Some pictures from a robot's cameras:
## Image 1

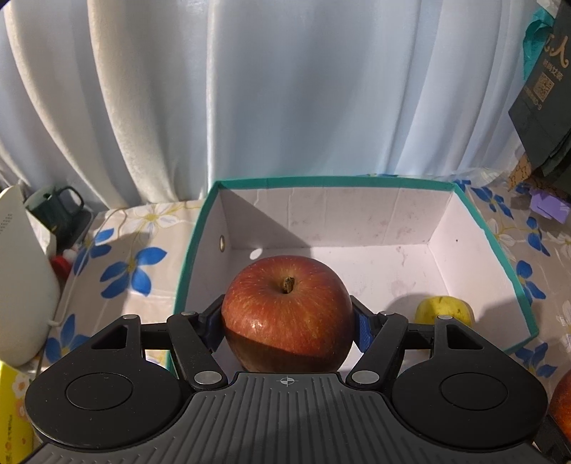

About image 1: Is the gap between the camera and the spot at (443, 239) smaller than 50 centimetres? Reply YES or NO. YES.
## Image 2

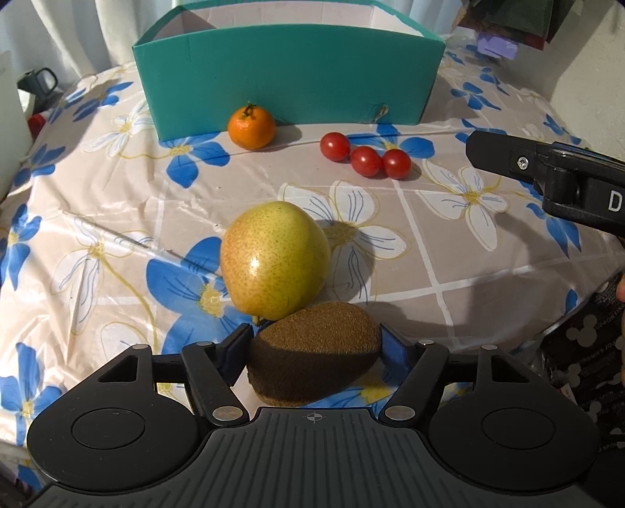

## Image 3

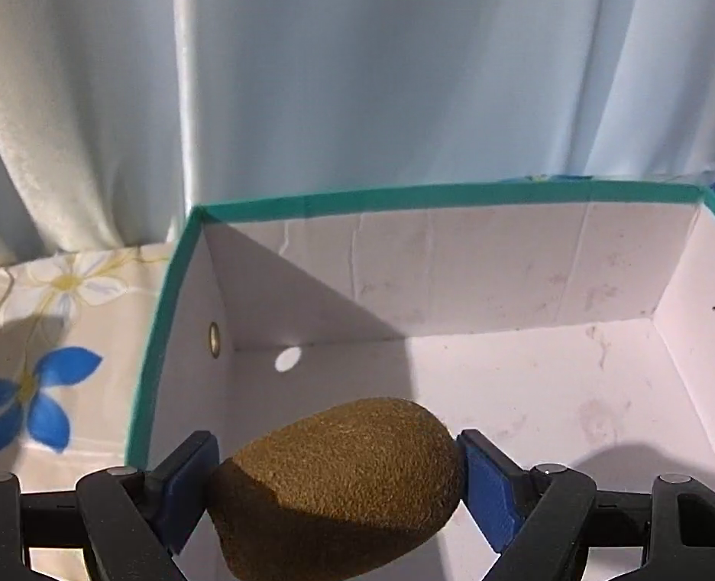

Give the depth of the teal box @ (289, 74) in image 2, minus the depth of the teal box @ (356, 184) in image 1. -6.0 centimetres.
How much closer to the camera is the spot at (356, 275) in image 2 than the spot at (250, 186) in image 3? 20.7 centimetres.
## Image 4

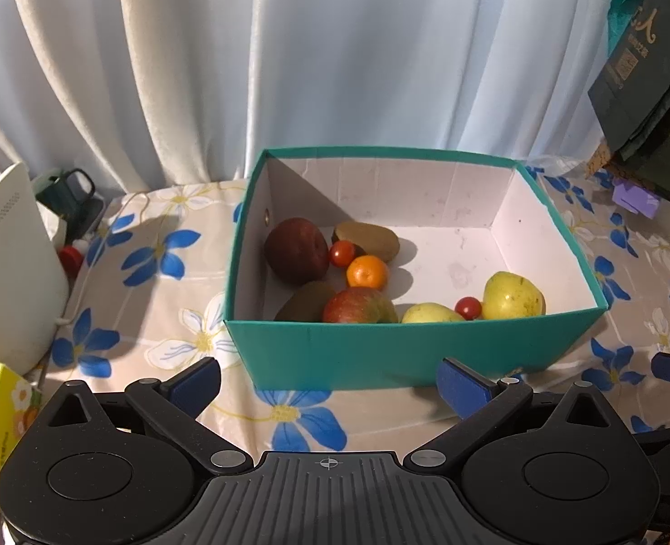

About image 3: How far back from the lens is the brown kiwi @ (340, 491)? 11.4 centimetres.
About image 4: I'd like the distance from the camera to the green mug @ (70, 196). 38.3 centimetres.
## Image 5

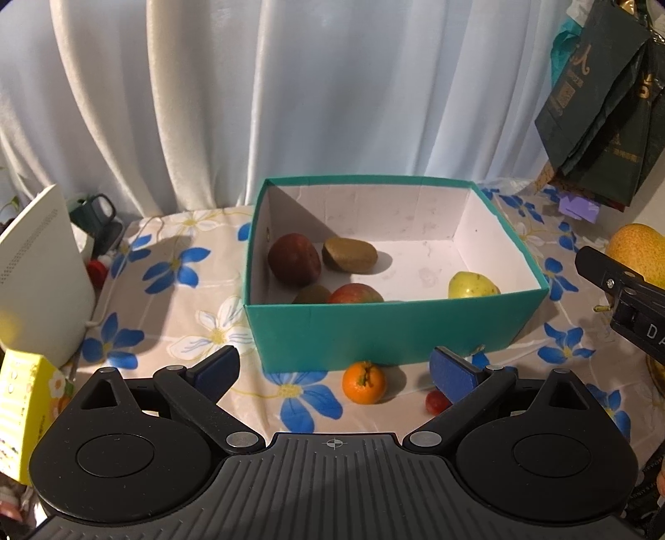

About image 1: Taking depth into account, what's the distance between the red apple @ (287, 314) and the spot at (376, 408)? 5.4 centimetres.
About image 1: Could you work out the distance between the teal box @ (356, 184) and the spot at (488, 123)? 38.6 centimetres.
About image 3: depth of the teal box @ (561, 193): 27.8 centimetres.
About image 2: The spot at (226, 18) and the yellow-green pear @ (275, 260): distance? 38.2 centimetres.
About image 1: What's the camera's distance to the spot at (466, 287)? 25.3 centimetres.
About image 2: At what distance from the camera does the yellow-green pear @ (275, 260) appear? 13.9 centimetres.
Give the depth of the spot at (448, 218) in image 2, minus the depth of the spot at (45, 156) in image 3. -11.2 centimetres.
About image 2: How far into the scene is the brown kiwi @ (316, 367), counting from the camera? 11.5 centimetres.
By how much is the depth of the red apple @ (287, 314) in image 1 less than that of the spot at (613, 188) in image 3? 17.9 centimetres.
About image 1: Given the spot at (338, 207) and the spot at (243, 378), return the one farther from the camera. The spot at (338, 207).
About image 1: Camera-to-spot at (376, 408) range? 5.0 centimetres.
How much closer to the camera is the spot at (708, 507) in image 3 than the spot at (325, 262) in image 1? 25.0 centimetres.
